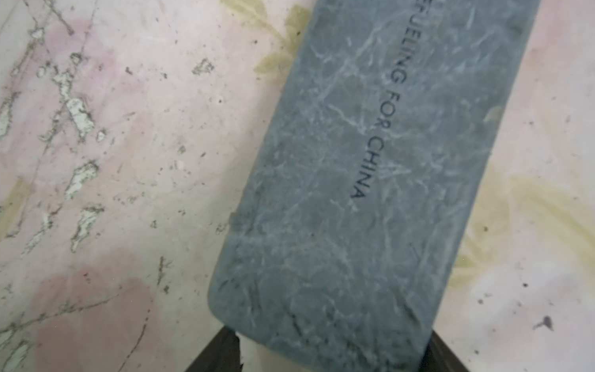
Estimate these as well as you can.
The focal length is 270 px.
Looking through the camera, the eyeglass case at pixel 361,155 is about 78 mm away.
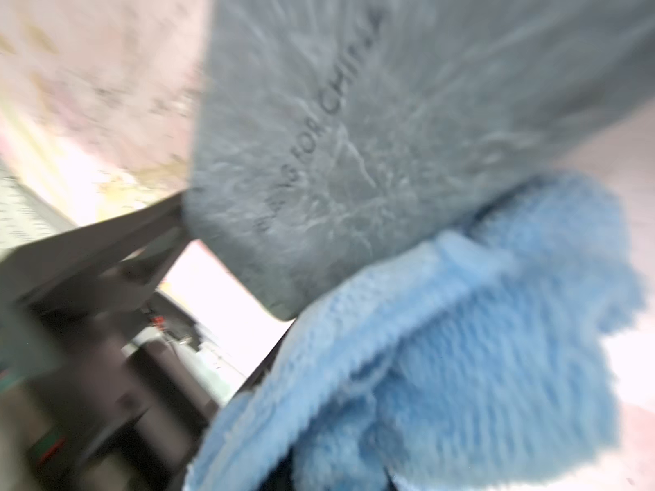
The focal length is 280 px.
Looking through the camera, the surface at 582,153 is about 70 mm away.
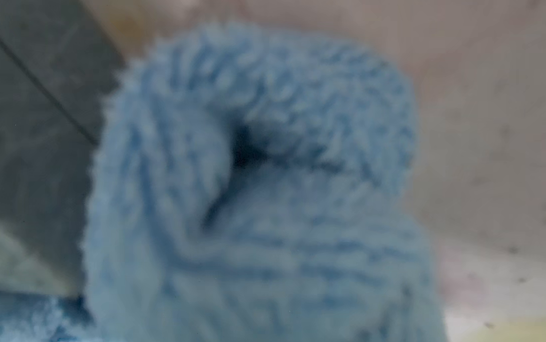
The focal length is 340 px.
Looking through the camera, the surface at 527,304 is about 97 mm away.
